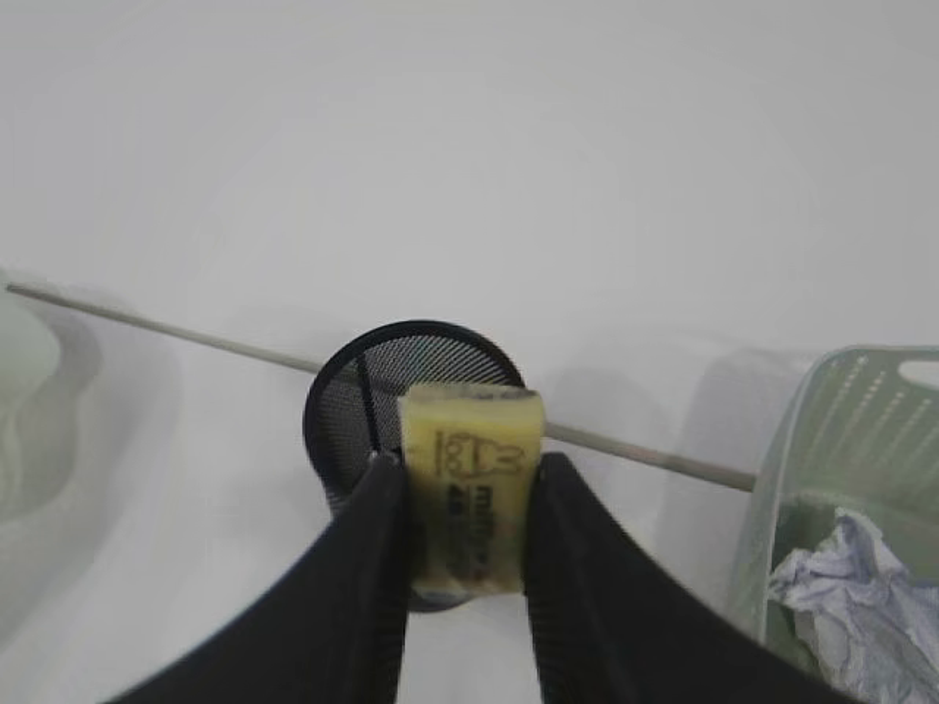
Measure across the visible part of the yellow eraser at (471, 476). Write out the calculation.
True size ≈ 3.5 cm
Endpoints: (471, 383), (471, 599)
Apparent size = 599 − 383 = 216 px
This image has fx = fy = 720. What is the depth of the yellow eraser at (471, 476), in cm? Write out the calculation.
Distance = focal length × true size / apparent size = 720 × 3.5 / 216 = 11.7 cm
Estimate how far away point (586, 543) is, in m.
0.09
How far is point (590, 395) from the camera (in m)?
0.39
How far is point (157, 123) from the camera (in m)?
0.53
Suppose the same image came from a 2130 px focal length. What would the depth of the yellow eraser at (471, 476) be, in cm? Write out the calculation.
Distance = focal length × true size / apparent size = 2130 × 3.5 / 216 = 34.5 cm
